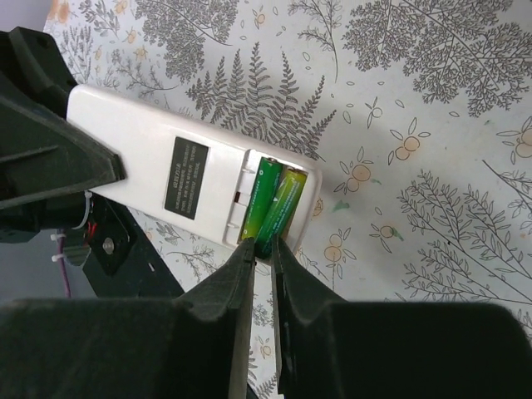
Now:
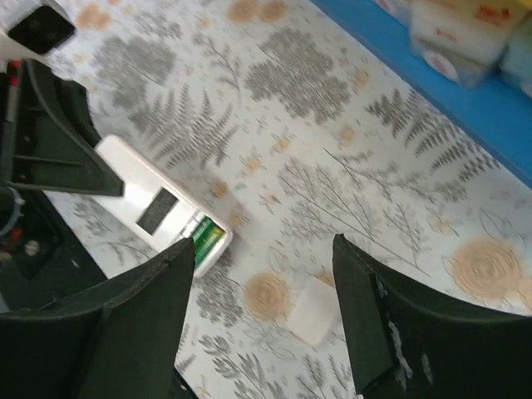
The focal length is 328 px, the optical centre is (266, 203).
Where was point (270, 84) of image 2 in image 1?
[387, 41]
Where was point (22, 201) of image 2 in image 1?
[90, 194]
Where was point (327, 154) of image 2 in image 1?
[488, 170]
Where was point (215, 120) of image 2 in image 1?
[301, 102]
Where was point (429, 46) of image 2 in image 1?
out of view
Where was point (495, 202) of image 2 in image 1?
out of view
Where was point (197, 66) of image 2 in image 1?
[269, 13]
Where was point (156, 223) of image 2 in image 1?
moved
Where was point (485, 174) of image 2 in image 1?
out of view
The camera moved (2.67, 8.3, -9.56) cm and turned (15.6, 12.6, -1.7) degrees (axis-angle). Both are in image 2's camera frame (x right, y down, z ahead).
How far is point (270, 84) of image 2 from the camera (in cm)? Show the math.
Match in image 1: (387, 41)
Lens distortion: small
Without the rotation = (387, 41) rotated by (-15.6, -12.6, 1.7) degrees = (306, 149)
Parallax in y = 149 − 84 = 65 px
Pixels from centre = 149 − 203 = -54 px
Depth = (focal length × move down − pixels from centre × move ahead) ÷ parallax = (328 × 8.3 − (-54) × (-9.56)) ÷ 65 = (2722.4 − 516.24) ÷ 65 = 2206.16 ÷ 65 = 33.9 cm
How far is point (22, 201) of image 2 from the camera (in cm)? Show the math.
Match in image 1: (90, 194)
Lens distortion: small
Without the rotation = (90, 194) rotated by (-15.6, -12.6, 1.7) degrees = (-26, 284)
Parallax in y = 284 − 201 = 83 px
Pixels from centre = 284 − 203 = 81 px
Depth = (focal length × move down − pixels from centre × move ahead) ÷ parallax = (328 × 8.3 − 81 × (-9.56)) ÷ 83 = (2722.4 − (-774.36)) ÷ 83 = 3496.76 ÷ 83 = 42.1 cm
